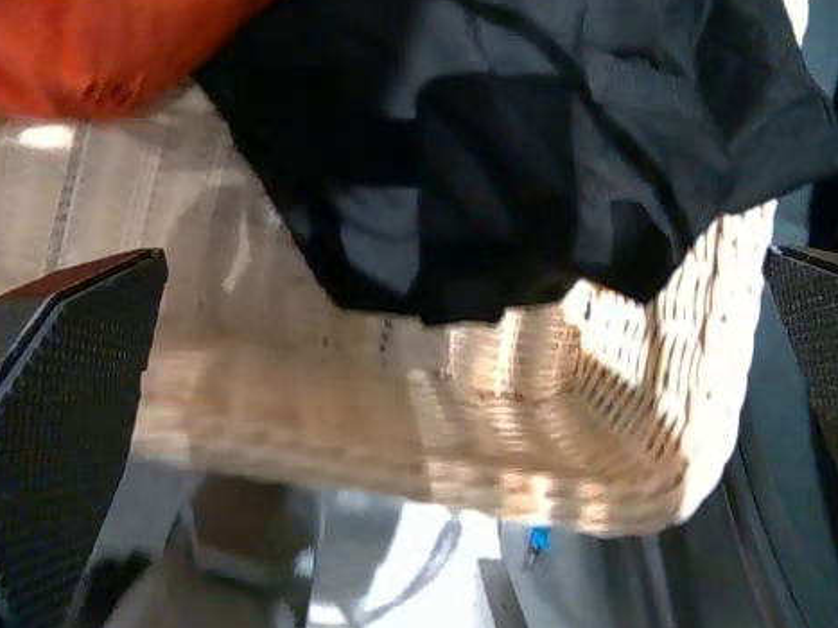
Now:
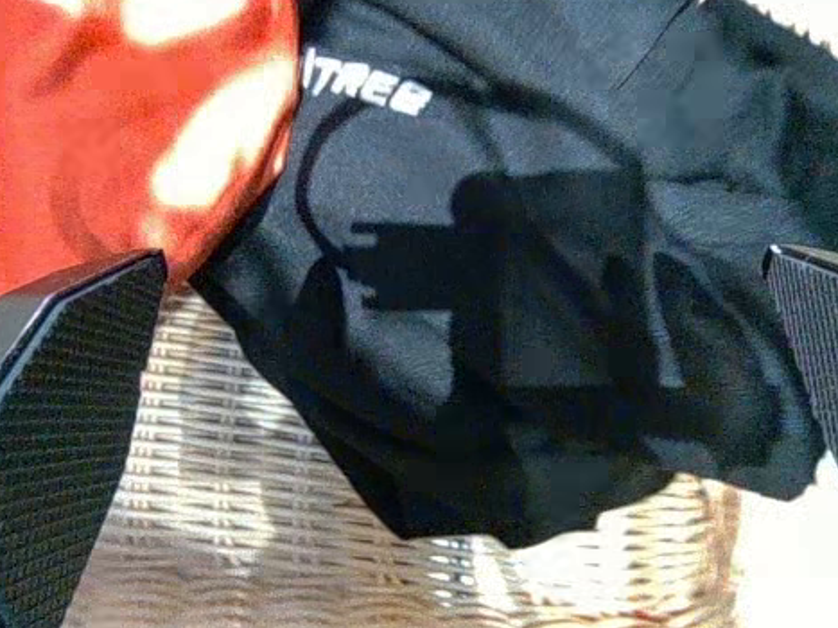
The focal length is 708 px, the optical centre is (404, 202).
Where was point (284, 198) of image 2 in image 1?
[283, 10]
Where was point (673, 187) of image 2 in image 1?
[608, 58]
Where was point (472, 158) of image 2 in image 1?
[448, 8]
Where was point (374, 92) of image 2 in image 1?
out of view
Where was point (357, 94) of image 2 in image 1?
out of view
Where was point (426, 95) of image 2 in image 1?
out of view
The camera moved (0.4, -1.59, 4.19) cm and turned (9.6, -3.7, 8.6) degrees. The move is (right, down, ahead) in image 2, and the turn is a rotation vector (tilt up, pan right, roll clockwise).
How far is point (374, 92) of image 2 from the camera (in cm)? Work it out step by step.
Match in image 1: out of view, so can't triangulate
Estimated depth ≈ 19.8 cm
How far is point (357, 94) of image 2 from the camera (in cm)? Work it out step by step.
Match in image 1: out of view, so can't triangulate
Estimated depth ≈ 19.9 cm
